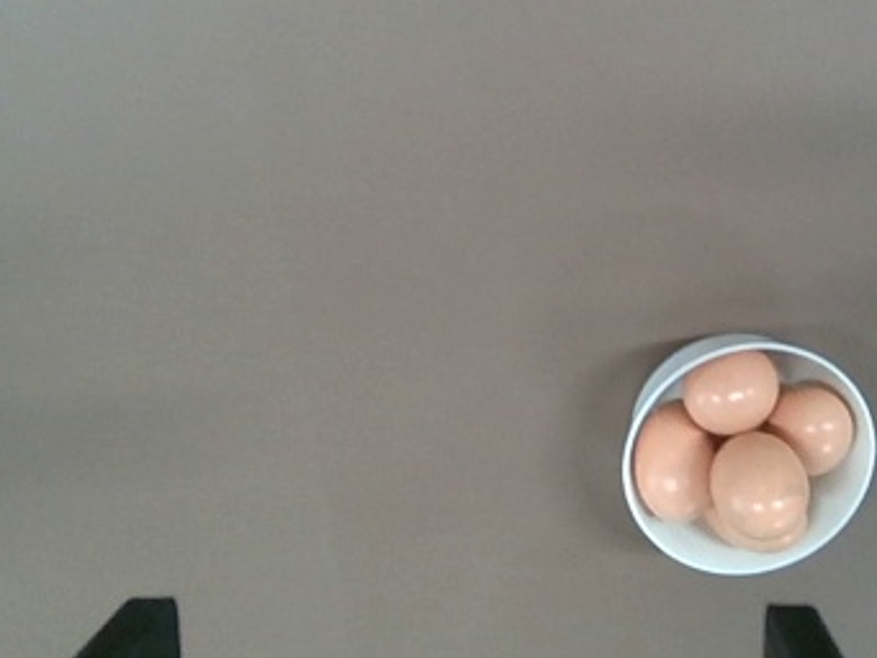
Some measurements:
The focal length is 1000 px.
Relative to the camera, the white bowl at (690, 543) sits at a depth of 0.468 meters.
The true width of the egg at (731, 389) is 0.043 meters.
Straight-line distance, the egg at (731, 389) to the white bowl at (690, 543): 0.082 meters.
